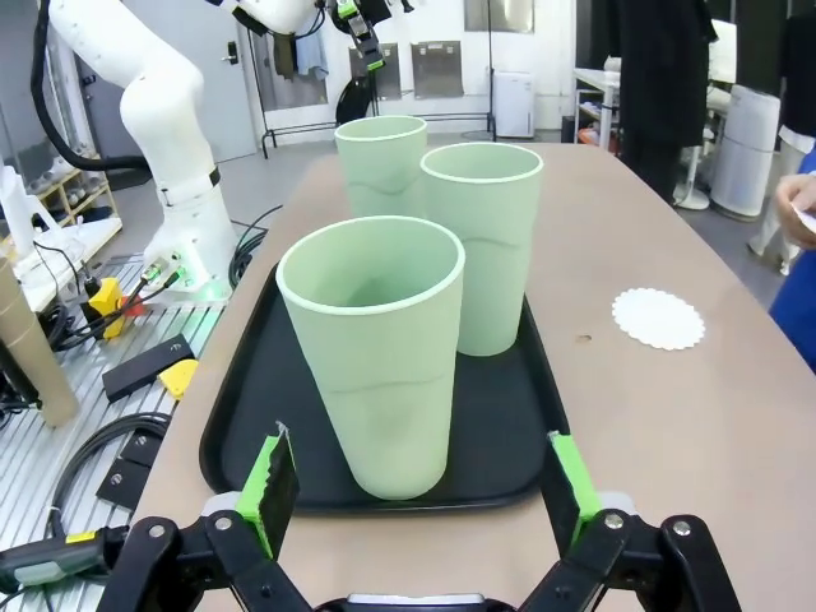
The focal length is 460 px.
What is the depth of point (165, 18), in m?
2.984
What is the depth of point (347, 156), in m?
0.395
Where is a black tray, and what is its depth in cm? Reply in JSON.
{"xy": [508, 407], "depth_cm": 33.6}
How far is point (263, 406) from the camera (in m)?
0.353
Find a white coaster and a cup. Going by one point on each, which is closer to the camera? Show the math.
White coaster: at (655, 318), depth ~ 41.0 cm
Cup: at (370, 286), depth ~ 26.2 cm
Comparison: 26.2 < 41.0
Closer to the camera: cup
